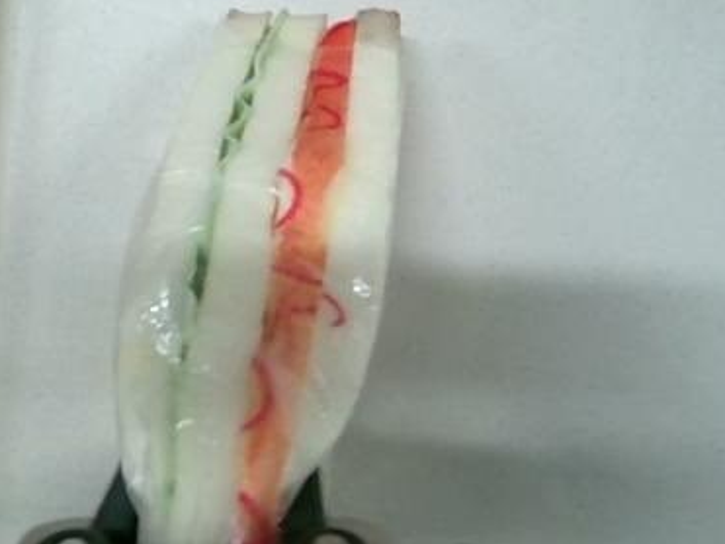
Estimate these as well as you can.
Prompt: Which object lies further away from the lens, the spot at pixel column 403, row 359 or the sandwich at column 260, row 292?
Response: The spot at pixel column 403, row 359 is the more distant one.

